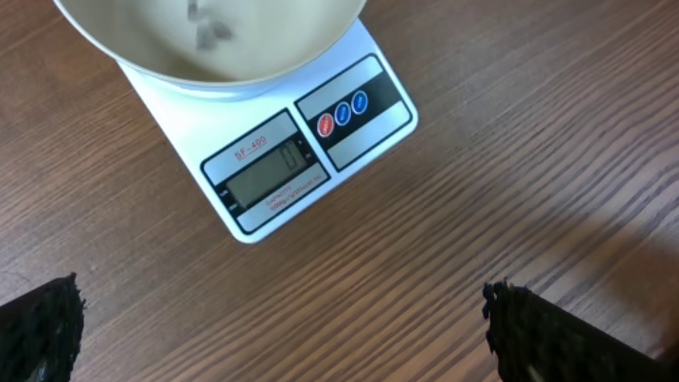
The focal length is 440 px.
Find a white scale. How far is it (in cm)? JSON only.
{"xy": [272, 147], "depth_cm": 28.3}
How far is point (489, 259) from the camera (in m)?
0.319
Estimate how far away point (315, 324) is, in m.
0.295
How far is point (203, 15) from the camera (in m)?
0.271
